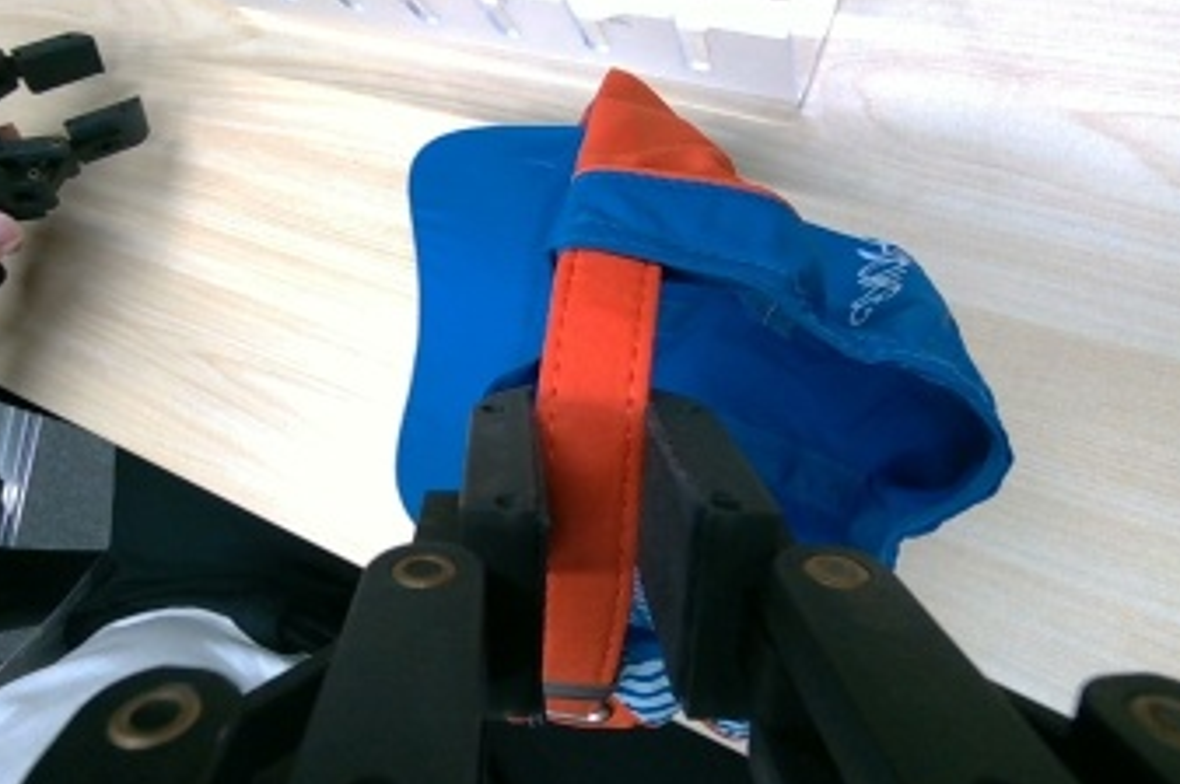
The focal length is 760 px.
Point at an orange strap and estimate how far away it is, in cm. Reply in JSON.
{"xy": [604, 306], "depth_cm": 12.0}
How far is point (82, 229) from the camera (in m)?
0.439
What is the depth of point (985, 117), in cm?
26.2
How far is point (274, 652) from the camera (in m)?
0.417
